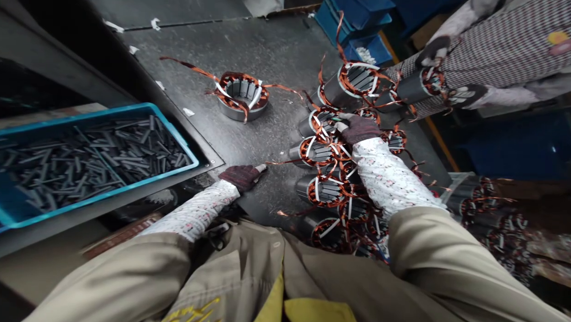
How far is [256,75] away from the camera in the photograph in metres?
0.477

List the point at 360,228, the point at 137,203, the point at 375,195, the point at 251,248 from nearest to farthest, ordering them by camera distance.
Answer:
the point at 251,248
the point at 375,195
the point at 360,228
the point at 137,203

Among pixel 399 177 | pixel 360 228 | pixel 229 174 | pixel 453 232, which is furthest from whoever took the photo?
pixel 360 228

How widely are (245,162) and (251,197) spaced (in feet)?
0.471

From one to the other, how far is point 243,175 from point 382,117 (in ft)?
2.399

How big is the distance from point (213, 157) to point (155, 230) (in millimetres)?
244

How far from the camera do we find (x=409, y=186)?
27.7 cm

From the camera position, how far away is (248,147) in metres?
0.452

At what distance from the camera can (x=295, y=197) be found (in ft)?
1.606

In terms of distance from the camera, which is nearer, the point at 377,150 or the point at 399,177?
the point at 399,177

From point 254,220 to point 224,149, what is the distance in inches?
11.93

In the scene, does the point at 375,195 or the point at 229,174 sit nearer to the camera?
the point at 375,195

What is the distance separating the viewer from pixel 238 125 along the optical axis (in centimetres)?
44.4

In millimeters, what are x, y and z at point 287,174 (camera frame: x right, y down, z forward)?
(8, 60, 486)

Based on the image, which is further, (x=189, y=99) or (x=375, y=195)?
(x=189, y=99)

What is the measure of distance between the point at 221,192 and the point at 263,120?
1.036 ft

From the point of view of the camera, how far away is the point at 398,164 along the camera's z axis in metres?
0.312

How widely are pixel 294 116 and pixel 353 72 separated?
8.74 inches

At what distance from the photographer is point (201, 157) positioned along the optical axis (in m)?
0.395

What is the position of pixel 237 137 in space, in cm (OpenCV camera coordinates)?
(-14.8, -9.5, 44.4)

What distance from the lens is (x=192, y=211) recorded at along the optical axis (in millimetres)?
269

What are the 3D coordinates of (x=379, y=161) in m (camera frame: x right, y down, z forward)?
(0.215, 0.002, 0.328)

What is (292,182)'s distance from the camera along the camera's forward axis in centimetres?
48.9
